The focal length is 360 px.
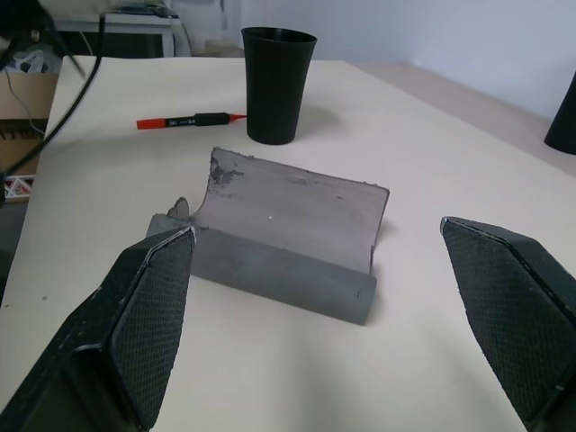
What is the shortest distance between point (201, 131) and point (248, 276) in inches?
10.02

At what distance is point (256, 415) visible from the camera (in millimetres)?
168

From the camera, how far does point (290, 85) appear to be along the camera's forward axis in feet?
1.241

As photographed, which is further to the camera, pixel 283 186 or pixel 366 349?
pixel 283 186

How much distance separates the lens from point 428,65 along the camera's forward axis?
846 mm

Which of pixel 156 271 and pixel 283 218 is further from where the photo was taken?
pixel 283 218

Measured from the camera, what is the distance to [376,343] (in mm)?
209

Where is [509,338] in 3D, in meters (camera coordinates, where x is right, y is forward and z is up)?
(0.045, 0.072, -0.025)

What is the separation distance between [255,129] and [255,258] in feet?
0.743

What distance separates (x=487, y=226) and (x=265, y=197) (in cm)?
22.0

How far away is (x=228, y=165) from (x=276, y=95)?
0.414 feet

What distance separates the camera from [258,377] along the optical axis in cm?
18.4

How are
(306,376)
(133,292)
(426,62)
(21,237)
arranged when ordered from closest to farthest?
1. (133,292)
2. (306,376)
3. (21,237)
4. (426,62)

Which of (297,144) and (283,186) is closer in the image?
(283,186)

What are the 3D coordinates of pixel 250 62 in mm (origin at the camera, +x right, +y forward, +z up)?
(-36, 366, 157)

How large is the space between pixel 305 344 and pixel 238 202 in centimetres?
13.6

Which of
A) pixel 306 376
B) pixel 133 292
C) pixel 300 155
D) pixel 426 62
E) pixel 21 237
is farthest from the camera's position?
pixel 426 62

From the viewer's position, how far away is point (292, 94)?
38.8cm

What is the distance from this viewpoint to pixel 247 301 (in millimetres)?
226

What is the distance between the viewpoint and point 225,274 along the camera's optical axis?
0.231 metres

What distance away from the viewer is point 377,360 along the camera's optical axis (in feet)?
0.653

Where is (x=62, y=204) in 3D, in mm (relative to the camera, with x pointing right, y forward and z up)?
(-181, 286, 8)
